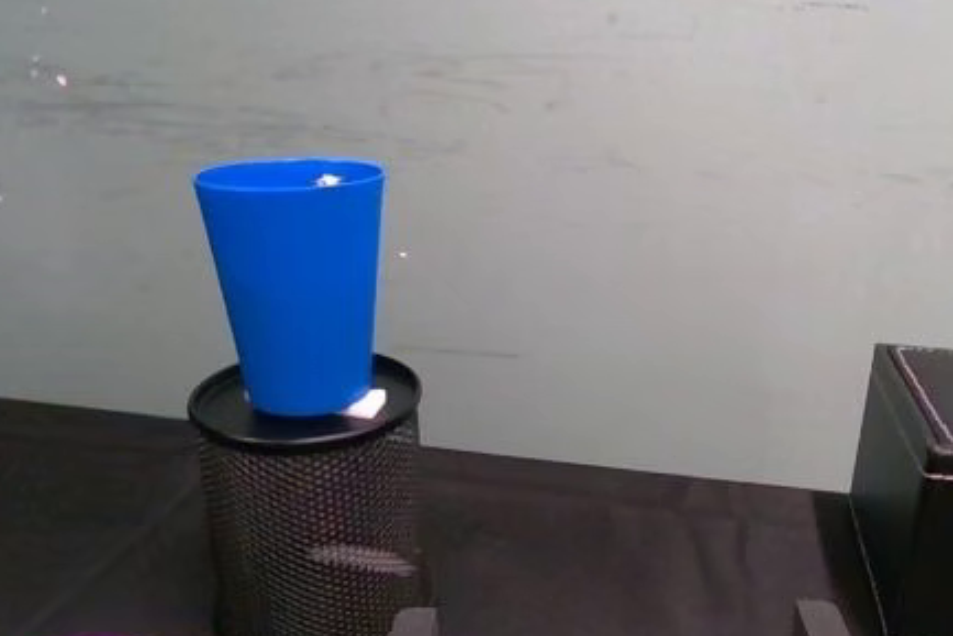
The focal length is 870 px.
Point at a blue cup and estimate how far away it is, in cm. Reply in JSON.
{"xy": [291, 223], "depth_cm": 26.7}
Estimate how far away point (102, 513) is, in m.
0.425
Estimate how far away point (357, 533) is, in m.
0.304
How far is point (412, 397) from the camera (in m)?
0.323
